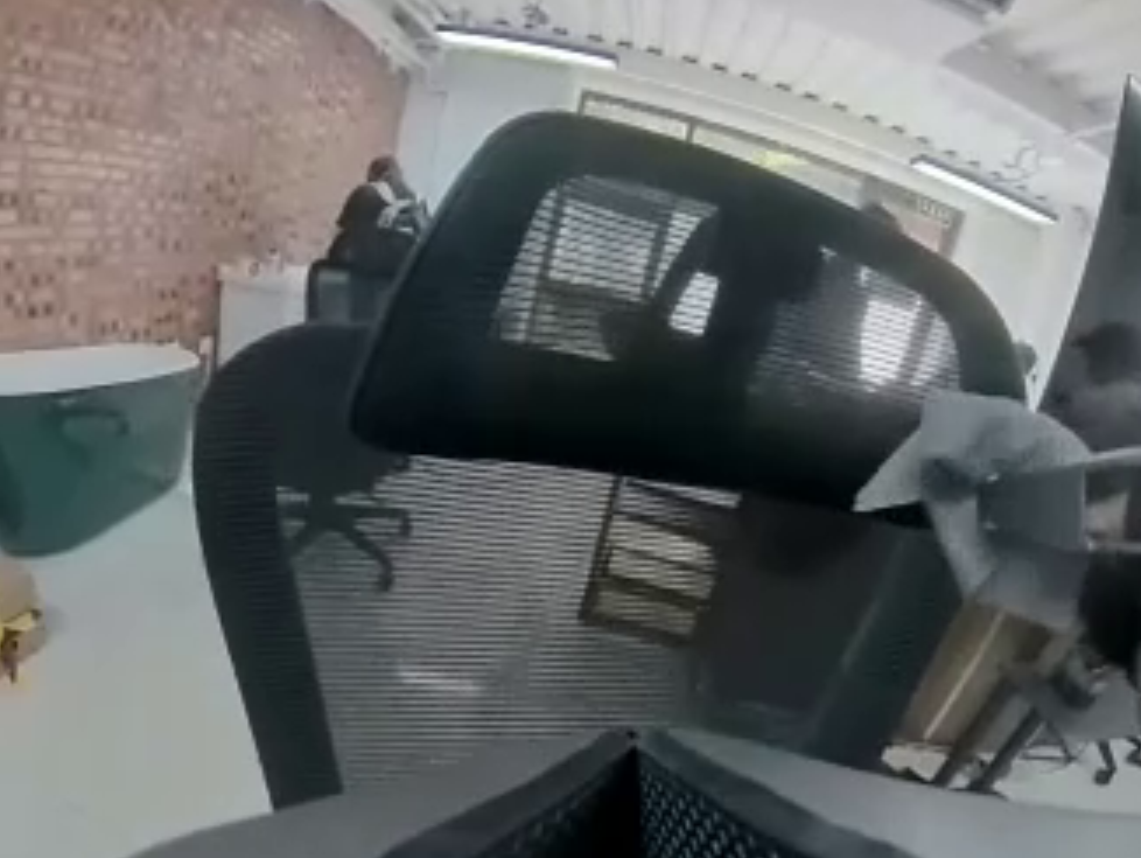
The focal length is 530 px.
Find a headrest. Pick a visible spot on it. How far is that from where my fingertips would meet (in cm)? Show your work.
Where the fingertips would meet: pixel (677, 691), depth ≈ 11.0 cm
Headrest: pixel (614, 299), depth ≈ 21.1 cm
Ahead = object depth - fingertip depth = 21.1 - 11.0 = 10.1 cm
Right of the fingertips ≈ -1.9 cm
Down from the fingertips ≈ -11.5 cm
Total distance = √(ahead² + right² + down²) = √(10.1² + (-1.9)² + (-11.5)²) = 15.4 cm
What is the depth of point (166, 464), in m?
1.584
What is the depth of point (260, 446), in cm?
21.0
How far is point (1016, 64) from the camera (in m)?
1.928
